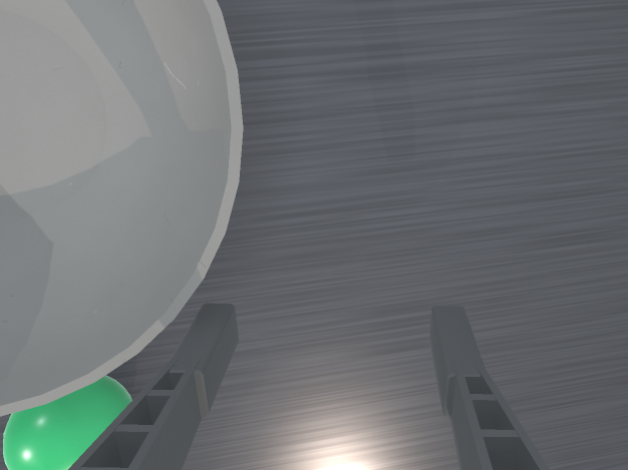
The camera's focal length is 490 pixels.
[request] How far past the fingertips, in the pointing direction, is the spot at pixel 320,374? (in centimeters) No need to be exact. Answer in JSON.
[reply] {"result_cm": 3}
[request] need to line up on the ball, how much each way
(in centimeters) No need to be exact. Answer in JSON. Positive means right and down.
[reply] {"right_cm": -8, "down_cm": 3}
